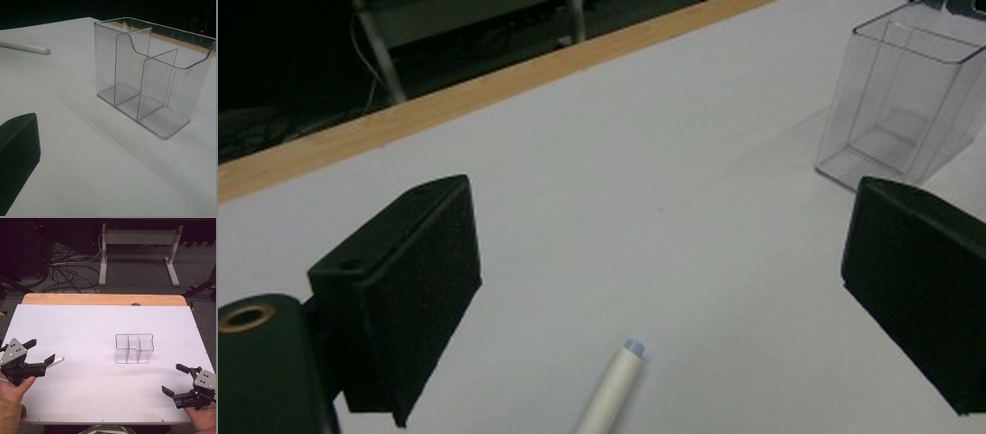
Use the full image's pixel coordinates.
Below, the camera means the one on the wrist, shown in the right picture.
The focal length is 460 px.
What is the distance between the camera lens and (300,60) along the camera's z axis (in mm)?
1646

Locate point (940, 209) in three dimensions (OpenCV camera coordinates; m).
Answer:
(0.062, -0.001, 0.080)

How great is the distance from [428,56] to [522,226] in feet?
6.813

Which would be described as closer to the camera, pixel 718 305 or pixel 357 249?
pixel 357 249

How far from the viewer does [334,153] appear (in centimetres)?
42.4

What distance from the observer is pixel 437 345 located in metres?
0.085

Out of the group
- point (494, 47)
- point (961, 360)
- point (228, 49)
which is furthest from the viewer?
point (494, 47)

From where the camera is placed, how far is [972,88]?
257 millimetres

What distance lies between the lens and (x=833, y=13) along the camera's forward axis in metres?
0.535

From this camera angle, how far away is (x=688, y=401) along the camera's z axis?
214 mm

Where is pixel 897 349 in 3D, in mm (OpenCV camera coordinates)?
(148, 67, 221)

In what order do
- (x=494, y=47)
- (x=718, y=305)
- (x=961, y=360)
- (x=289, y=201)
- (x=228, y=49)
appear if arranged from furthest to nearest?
(x=494, y=47) → (x=228, y=49) → (x=289, y=201) → (x=718, y=305) → (x=961, y=360)

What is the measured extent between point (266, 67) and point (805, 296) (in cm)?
194.0

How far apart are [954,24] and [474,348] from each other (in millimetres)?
384

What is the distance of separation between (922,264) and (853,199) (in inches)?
10.02

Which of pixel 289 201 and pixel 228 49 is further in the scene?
pixel 228 49

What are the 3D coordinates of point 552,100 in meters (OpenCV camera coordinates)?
(-0.046, -0.108, 0.433)

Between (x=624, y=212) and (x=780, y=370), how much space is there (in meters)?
0.144

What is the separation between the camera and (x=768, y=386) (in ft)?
0.705

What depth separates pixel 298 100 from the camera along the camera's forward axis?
173.1 centimetres

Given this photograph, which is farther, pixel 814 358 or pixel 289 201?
pixel 289 201

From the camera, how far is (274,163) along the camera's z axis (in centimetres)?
42.1

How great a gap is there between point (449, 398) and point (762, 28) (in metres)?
0.498
